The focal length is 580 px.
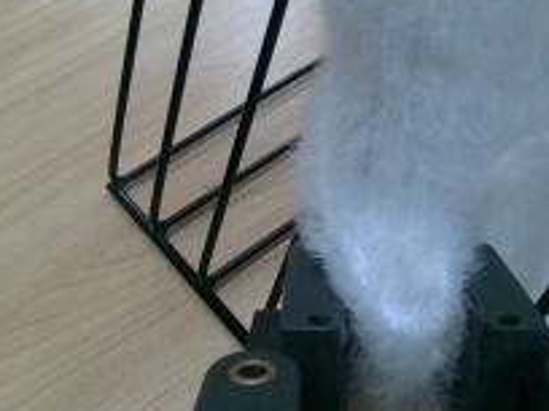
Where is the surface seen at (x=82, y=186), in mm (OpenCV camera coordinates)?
(-77, -7, 243)

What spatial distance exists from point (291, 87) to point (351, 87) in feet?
0.609

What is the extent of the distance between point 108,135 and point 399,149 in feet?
0.636

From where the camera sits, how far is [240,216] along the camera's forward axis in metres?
0.227

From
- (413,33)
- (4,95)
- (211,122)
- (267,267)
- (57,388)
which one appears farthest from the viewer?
(4,95)

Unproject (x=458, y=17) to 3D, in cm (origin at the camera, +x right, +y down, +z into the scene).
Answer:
(2.6, -2.7, 8.3)

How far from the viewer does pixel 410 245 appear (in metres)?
0.090

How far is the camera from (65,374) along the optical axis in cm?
19.4

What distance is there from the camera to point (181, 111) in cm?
26.5

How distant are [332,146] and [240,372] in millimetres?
39

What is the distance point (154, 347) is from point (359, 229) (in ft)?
0.413

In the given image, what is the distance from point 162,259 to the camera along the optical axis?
21.8 centimetres

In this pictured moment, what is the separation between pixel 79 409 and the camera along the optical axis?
18.6cm

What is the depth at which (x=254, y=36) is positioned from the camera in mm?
294

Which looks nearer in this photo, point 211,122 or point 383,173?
point 383,173

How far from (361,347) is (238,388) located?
2.5 cm

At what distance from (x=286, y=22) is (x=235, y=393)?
257 mm

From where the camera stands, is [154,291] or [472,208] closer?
[472,208]

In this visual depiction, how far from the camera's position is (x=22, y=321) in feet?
0.682

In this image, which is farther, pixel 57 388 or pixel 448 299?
pixel 57 388

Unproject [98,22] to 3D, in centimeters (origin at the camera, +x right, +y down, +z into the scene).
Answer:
(-8.8, -9.2, 31.0)

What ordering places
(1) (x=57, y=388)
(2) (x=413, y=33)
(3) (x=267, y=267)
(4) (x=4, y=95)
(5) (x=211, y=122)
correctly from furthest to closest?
1. (4) (x=4, y=95)
2. (5) (x=211, y=122)
3. (3) (x=267, y=267)
4. (1) (x=57, y=388)
5. (2) (x=413, y=33)

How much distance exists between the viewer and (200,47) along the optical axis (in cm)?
29.2
